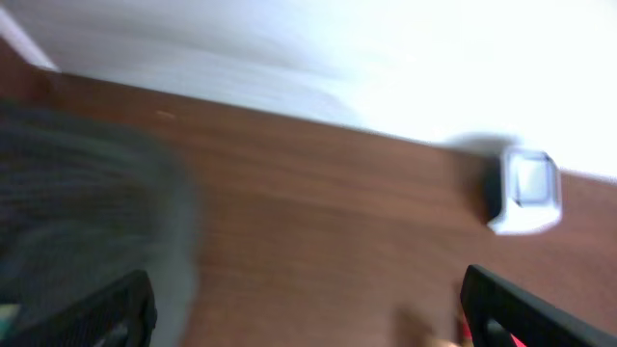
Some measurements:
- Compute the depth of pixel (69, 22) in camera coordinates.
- 41.8 centimeters.
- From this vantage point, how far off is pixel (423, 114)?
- 49.9 centimeters.
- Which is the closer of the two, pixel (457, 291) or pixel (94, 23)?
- Pixel (94, 23).
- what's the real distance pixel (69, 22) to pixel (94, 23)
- 3.7 centimeters.
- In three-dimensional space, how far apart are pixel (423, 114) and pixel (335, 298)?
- 31.4 centimeters.
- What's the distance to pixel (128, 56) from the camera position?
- 46.6 centimeters.
